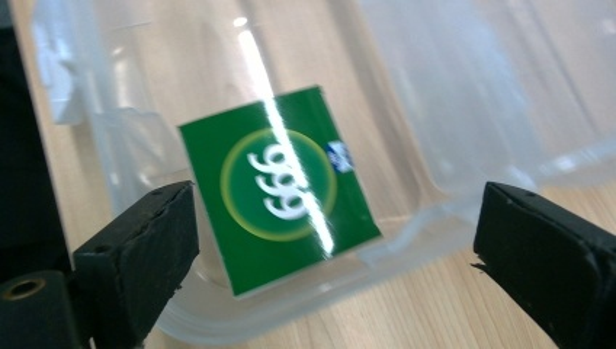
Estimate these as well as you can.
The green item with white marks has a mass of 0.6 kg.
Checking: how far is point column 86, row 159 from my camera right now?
21.9 cm
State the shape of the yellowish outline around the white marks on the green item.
The yellowish outline is a circle.
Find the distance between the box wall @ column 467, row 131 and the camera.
27.9 cm
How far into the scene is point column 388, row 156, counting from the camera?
26.0 cm
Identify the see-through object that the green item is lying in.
It is a clear plastic container.
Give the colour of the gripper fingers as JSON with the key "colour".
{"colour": "black"}
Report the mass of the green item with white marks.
The green item has a mass of 0.6 kg.
